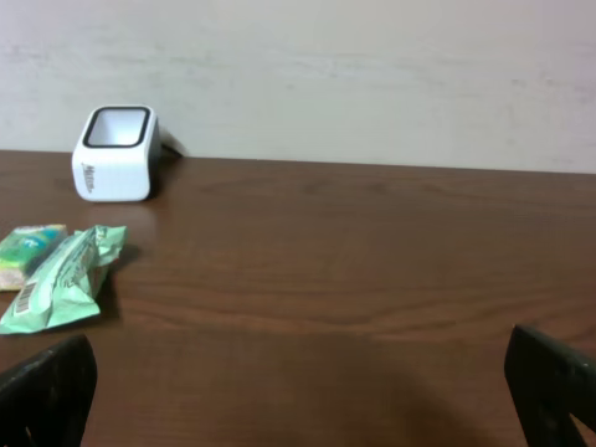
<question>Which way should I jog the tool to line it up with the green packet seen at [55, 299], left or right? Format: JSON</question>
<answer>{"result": "left"}</answer>
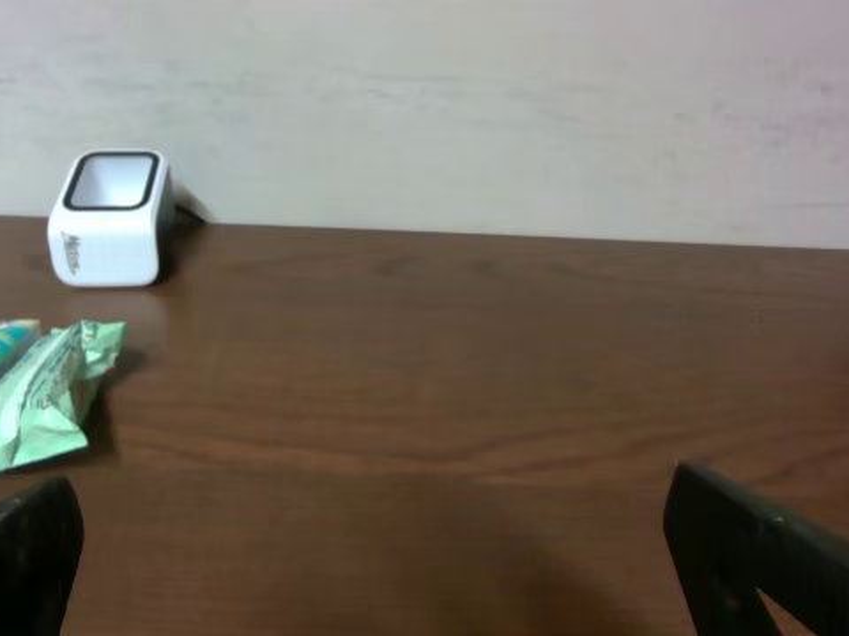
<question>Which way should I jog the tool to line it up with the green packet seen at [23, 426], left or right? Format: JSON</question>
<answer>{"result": "left"}</answer>
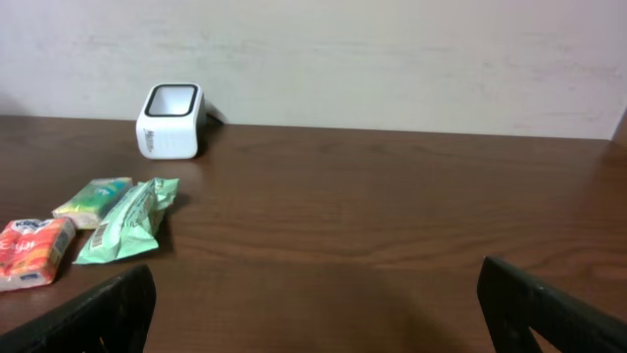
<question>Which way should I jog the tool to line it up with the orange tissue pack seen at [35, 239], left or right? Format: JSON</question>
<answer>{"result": "left"}</answer>
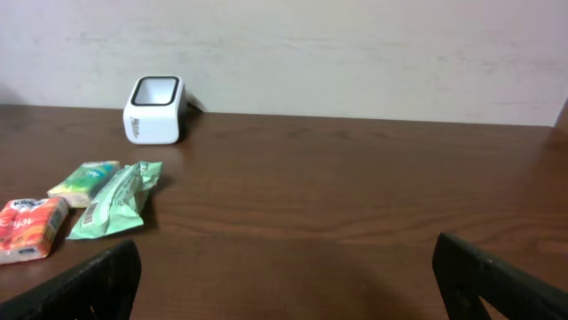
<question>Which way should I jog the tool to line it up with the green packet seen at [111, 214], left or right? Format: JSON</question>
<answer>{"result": "left"}</answer>
